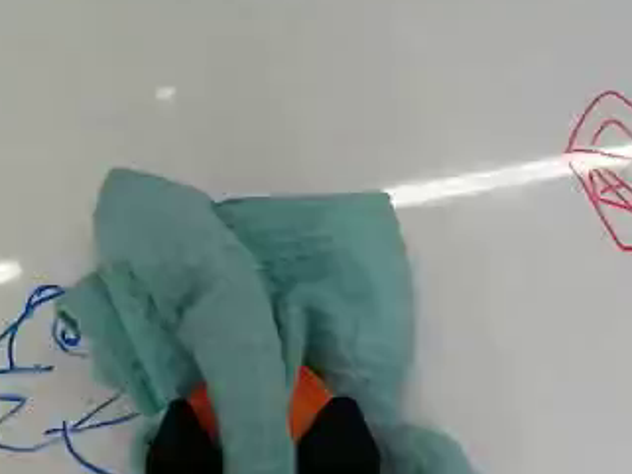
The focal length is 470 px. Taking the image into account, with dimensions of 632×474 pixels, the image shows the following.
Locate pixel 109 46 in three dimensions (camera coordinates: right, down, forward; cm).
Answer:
(-11.7, -10.7, 26.9)

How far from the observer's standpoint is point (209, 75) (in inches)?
10.57

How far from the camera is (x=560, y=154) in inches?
10.74

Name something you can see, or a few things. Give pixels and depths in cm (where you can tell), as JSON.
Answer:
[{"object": "towel", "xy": [349, 278]}, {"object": "blue drawing", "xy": [34, 386], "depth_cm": 19.3}]

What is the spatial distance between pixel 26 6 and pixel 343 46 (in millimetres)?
185

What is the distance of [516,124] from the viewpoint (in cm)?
27.7

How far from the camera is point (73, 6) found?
277 millimetres

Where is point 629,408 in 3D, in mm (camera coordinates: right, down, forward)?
(143, 80, 225)

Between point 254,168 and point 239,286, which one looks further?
point 254,168

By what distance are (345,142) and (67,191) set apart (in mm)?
147

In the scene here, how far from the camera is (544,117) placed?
280 mm

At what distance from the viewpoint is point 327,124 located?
26.5cm

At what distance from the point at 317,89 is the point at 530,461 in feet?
0.699

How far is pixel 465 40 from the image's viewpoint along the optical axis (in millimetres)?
295

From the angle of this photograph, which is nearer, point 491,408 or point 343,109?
point 491,408

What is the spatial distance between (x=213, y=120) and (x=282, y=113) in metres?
0.037

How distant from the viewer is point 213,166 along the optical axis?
24.8 cm

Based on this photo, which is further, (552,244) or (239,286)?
(552,244)
